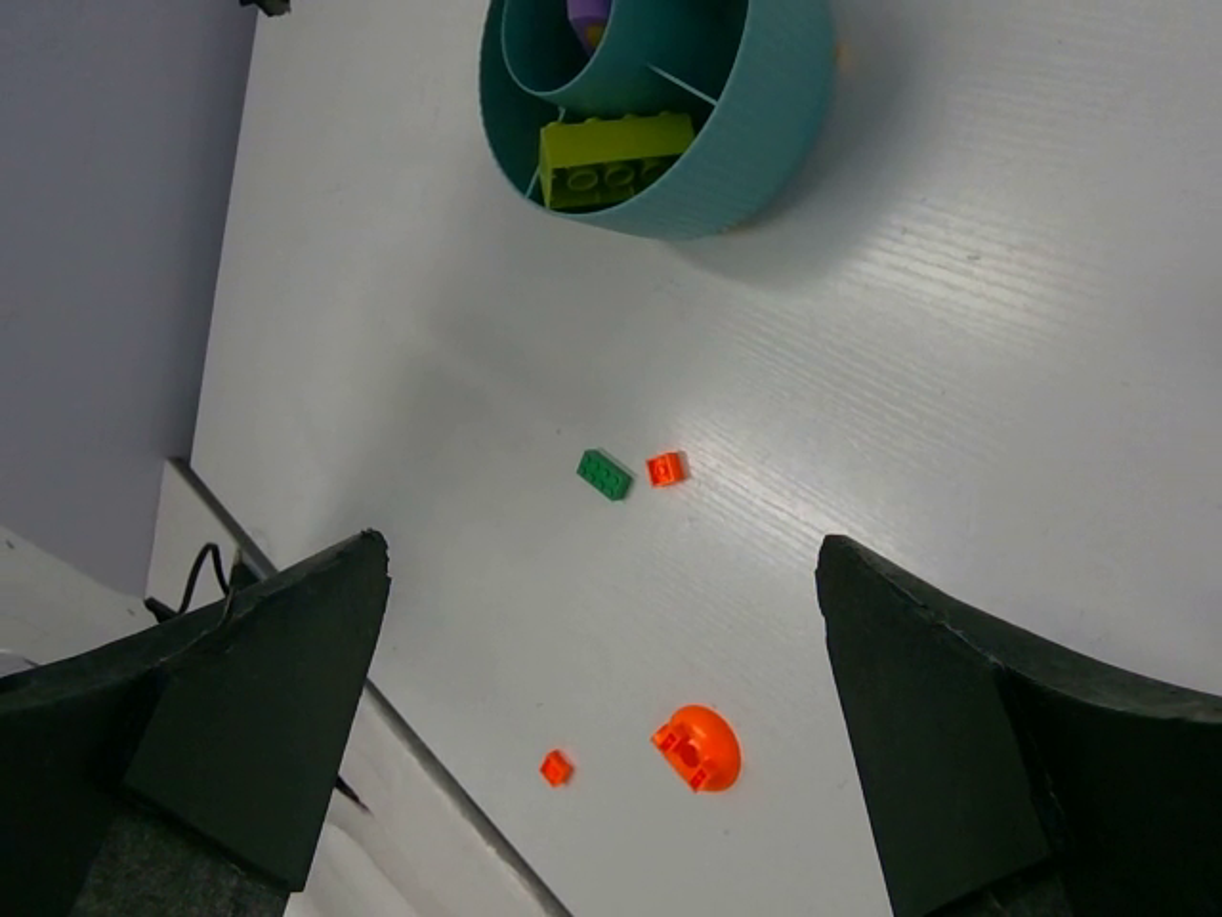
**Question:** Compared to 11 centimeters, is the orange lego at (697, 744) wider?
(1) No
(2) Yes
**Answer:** (1) No

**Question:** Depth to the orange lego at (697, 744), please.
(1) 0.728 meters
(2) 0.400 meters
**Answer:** (2) 0.400 meters

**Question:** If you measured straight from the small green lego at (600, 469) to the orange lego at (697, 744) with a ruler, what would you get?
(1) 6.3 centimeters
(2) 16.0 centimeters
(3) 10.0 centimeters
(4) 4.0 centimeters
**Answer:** (2) 16.0 centimeters

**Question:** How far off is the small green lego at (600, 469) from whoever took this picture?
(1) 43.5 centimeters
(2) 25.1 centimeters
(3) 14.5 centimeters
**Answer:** (1) 43.5 centimeters

